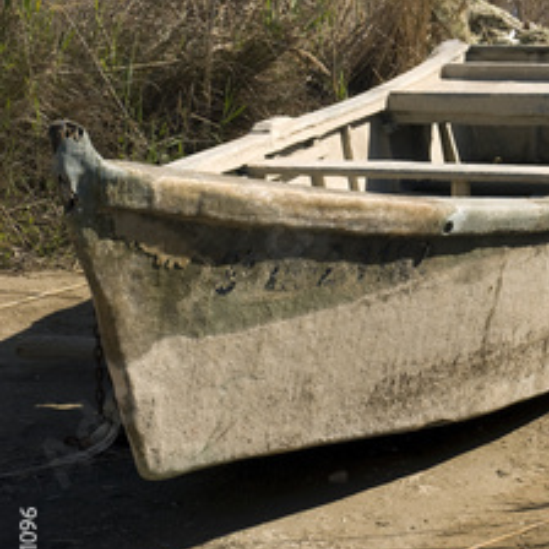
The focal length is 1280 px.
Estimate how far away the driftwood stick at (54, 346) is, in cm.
378.5
